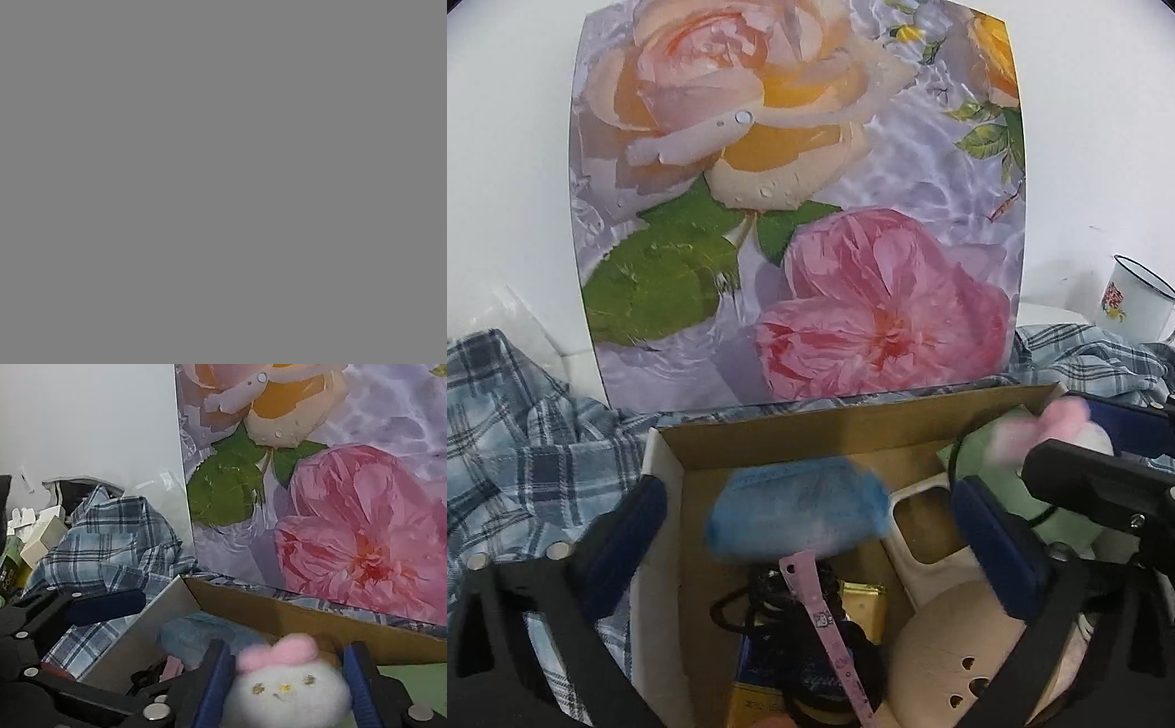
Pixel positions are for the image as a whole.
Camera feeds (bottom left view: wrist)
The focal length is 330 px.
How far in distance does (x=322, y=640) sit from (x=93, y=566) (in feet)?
0.902

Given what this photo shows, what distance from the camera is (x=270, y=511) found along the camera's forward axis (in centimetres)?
26.8

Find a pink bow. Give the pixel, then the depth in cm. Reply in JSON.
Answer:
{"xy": [295, 650], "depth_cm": 10.3}

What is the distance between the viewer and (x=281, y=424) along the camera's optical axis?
23.6cm

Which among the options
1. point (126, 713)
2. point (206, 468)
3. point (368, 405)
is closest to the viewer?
point (126, 713)

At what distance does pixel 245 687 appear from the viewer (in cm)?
10.0

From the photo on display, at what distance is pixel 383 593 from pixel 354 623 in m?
0.058

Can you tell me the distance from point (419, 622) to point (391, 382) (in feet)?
0.532

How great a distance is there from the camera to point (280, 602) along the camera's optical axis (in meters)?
0.208

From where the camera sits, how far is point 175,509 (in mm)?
461

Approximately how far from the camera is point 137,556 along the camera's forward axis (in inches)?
14.42

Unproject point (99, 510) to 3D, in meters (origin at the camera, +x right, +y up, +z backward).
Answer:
(-0.159, 0.046, -0.405)

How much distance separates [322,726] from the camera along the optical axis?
91 millimetres

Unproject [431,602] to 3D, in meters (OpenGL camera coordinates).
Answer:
(0.138, -0.038, -0.189)

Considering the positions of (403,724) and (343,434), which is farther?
(343,434)

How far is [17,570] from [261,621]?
42.0cm

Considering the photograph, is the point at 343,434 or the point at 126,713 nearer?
the point at 126,713

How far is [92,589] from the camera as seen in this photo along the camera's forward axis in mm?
371
